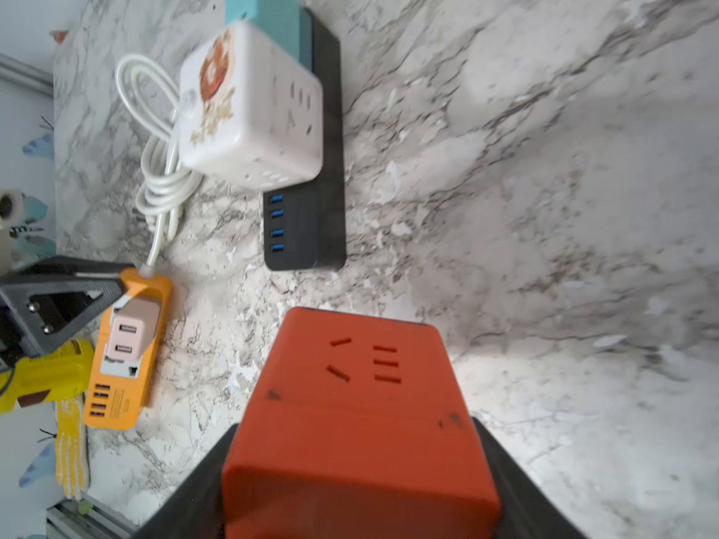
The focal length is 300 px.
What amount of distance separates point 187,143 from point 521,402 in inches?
8.34

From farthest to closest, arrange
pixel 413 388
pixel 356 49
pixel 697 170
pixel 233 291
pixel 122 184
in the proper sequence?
pixel 122 184
pixel 233 291
pixel 356 49
pixel 697 170
pixel 413 388

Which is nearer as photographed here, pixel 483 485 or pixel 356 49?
pixel 483 485

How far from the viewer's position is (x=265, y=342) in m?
0.249

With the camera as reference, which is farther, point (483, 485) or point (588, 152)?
point (588, 152)

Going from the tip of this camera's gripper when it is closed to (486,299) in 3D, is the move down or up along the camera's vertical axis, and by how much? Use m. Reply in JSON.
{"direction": "up", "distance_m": 0.035}

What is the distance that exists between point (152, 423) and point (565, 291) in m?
0.417

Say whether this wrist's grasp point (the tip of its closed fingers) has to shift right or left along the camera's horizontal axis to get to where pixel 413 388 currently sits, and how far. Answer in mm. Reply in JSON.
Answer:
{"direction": "right", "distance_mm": 19}

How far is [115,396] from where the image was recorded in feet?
0.990

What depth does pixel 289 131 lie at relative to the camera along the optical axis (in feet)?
0.498

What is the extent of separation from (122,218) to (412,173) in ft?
1.301

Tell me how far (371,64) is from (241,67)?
0.105 m

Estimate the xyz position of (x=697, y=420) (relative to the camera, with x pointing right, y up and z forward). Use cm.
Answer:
(13.6, -5.7, 13.0)

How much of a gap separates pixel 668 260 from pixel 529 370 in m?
0.072

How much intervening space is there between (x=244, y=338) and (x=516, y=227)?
223mm

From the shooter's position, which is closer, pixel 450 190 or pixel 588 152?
pixel 588 152

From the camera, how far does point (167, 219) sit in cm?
29.9

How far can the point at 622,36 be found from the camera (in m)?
0.142

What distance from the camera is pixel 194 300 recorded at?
30.0 centimetres

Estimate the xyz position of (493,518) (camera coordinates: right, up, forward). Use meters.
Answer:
(0.027, -0.048, 0.064)

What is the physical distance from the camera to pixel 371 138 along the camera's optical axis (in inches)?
8.01

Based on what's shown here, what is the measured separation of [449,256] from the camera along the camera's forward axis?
177mm

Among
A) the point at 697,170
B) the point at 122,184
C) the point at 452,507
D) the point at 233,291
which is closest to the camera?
the point at 452,507

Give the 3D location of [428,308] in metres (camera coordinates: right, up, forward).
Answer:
(0.040, -0.022, 0.183)

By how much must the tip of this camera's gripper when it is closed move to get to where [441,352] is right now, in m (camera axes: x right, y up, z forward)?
(0.031, 0.025, 0.006)

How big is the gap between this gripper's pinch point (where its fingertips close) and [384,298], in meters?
0.109

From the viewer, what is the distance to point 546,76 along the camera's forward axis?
15.5 cm
